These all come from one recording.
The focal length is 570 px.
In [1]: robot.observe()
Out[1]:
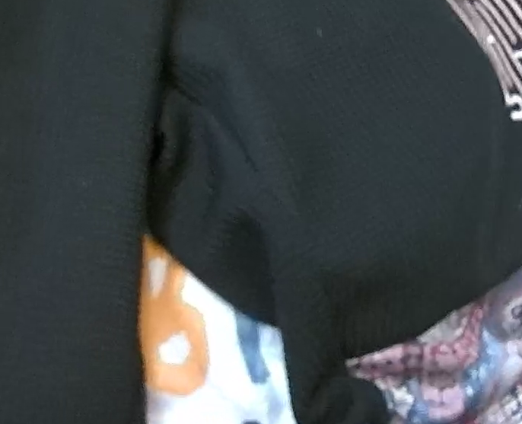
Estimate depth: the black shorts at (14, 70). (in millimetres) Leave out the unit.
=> 142
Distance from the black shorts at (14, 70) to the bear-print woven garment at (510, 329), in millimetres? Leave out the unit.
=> 193
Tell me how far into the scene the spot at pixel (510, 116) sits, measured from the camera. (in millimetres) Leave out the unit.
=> 232
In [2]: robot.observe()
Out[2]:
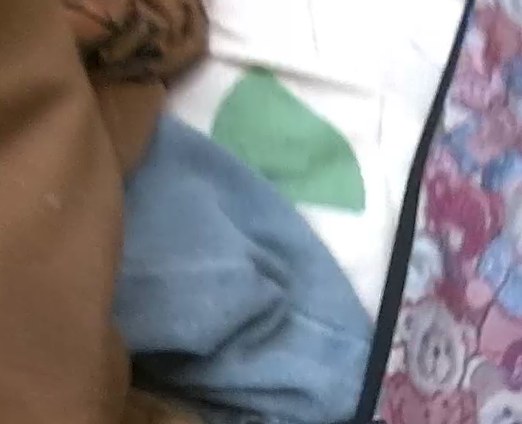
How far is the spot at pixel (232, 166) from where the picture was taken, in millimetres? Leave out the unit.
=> 229
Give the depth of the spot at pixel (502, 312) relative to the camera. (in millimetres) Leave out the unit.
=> 220
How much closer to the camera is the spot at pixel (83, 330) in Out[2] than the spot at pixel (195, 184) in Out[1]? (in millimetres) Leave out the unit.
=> 31
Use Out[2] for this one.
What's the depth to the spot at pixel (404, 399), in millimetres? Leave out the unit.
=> 212
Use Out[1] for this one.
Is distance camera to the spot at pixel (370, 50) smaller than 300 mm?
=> yes
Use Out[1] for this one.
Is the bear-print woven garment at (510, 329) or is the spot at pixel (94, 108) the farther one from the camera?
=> bear-print woven garment at (510, 329)
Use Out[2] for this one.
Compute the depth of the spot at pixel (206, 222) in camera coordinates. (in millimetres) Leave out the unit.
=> 203
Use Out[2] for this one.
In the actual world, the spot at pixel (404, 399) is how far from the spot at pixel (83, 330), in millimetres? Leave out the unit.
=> 138
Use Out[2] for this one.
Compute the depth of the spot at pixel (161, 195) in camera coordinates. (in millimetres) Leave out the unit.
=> 210
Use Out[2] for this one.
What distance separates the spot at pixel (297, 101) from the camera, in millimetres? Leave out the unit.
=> 247
